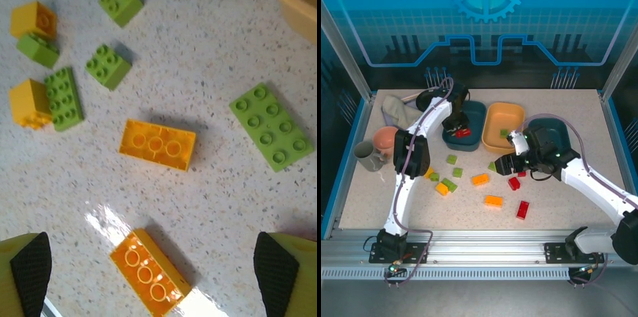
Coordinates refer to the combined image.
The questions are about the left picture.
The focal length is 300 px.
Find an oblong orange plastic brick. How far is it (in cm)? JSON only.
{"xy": [148, 275], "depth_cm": 23.3}
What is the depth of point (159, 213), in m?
0.258
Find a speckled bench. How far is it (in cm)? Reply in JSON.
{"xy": [223, 203], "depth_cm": 23.8}
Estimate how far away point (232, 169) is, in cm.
23.9
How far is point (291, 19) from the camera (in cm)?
21.0
